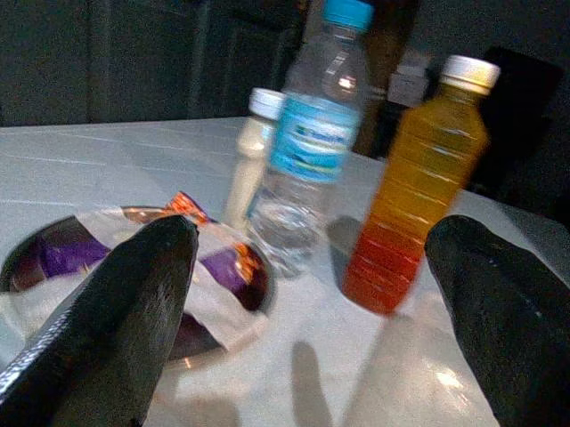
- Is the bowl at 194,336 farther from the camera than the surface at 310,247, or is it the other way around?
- the surface at 310,247
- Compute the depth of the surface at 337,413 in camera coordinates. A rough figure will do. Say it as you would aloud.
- one hundred ninety-one millimetres
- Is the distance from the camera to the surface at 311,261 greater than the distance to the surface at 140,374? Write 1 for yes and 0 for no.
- 1
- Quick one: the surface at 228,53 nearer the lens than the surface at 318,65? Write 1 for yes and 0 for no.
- 0
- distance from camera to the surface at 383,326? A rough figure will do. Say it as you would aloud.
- two hundred sixty-three millimetres
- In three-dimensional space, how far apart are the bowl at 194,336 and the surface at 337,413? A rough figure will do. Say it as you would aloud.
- eighty-six millimetres
